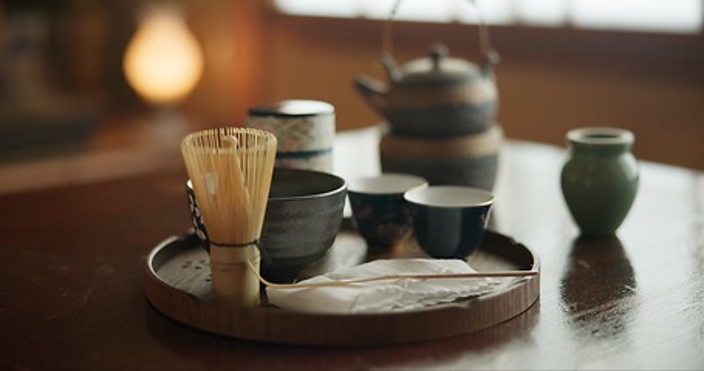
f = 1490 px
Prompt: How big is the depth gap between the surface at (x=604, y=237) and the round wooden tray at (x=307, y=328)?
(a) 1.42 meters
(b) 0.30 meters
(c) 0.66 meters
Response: (b) 0.30 meters

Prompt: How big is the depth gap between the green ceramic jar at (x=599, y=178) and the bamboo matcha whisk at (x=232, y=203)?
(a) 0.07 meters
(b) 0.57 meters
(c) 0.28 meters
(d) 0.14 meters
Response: (c) 0.28 meters

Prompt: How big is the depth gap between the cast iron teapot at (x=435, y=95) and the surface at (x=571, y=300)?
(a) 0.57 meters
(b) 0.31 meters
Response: (b) 0.31 meters

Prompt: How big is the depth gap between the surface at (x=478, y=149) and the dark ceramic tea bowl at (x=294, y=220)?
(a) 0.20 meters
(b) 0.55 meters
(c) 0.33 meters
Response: (c) 0.33 meters

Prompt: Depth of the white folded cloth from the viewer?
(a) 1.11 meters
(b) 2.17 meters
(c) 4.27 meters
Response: (a) 1.11 meters

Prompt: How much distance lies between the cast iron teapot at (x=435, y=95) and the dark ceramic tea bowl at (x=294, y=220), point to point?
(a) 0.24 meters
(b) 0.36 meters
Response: (b) 0.36 meters

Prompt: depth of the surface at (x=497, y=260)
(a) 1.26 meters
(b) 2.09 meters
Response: (a) 1.26 meters

